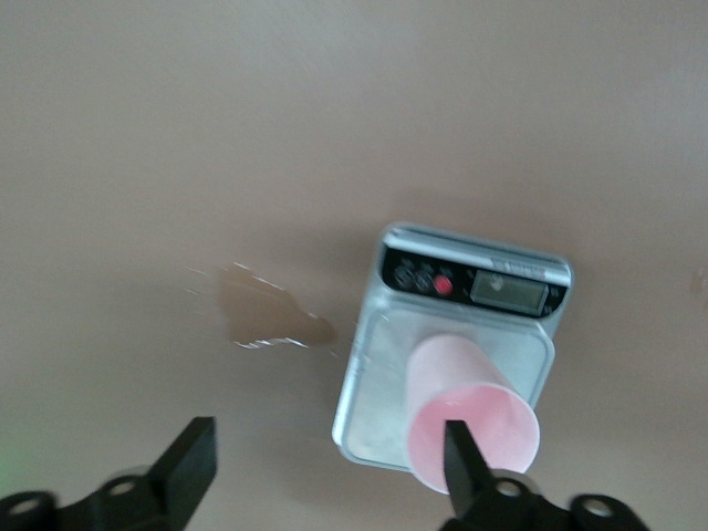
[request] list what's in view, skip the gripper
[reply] digital scale, pink cup, spilled liquid
[request] What distance is point <75, 412> from the camera at? (in metres)
[reply] It's roughly 0.385 m from the lens.
[request] how far apart the wet stain near <266, 318> and point <625, 289>
(in metres)
[reply] Just about 0.289 m.
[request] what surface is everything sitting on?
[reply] a plain, smooth beige-grey surface
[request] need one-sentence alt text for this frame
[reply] A pink cup sits on a small digital scale beside a puddle of liquid, with black gripper fingers in the foreground.
